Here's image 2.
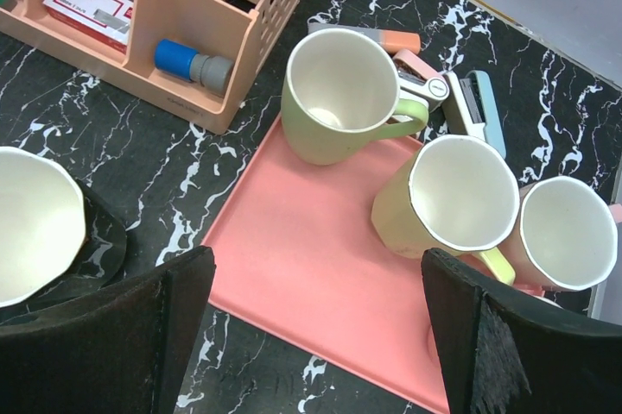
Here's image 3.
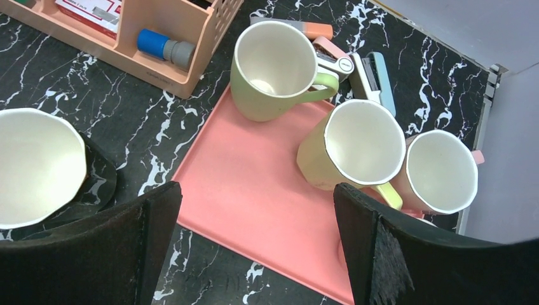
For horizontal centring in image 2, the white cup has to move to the right.
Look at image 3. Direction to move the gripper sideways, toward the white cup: left.
